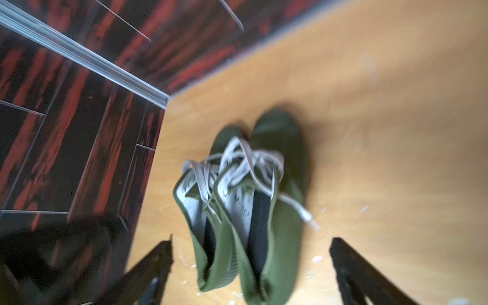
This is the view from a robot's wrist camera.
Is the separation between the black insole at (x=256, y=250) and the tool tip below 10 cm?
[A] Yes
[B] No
[B]
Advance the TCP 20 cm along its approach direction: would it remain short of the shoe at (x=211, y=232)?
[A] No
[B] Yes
[A]
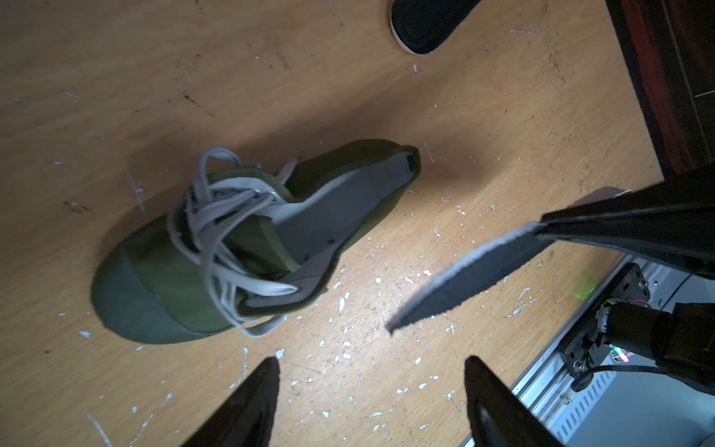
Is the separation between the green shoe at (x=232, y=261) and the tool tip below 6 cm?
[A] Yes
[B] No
[B]
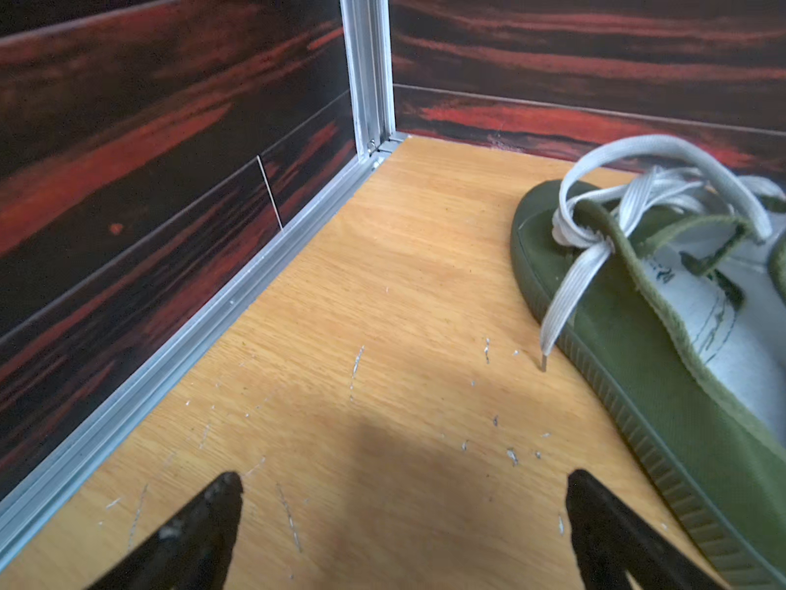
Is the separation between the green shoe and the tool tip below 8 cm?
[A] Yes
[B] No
[B]
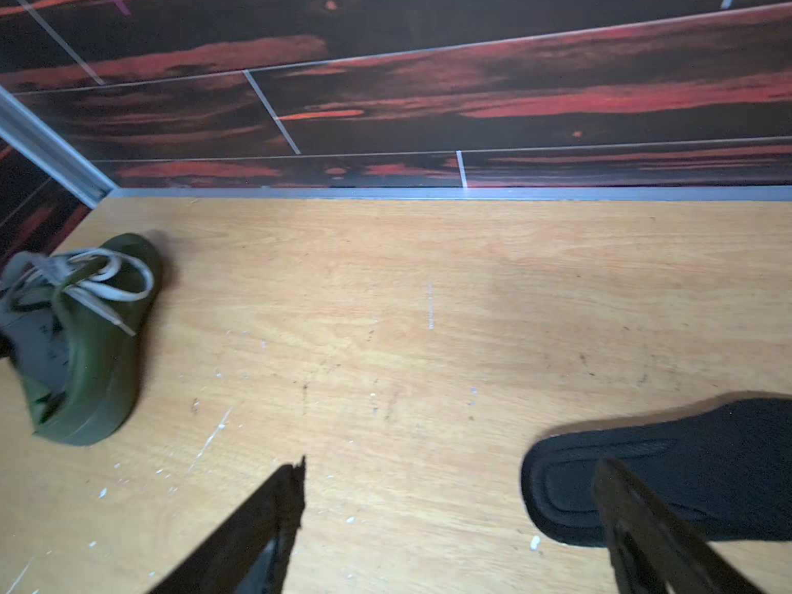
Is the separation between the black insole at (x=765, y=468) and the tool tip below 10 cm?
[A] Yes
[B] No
[B]
